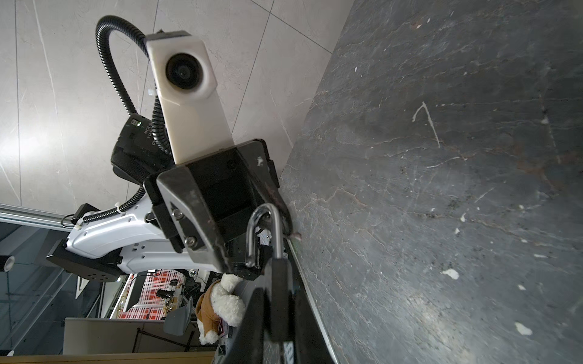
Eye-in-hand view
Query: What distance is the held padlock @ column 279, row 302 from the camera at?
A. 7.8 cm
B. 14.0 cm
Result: A
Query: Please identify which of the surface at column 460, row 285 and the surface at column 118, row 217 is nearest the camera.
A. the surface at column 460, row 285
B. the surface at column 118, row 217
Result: A
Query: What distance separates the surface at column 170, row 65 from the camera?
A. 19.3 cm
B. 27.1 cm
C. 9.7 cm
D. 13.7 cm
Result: D
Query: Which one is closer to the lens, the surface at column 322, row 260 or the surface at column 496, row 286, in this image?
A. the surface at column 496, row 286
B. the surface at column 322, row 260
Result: A
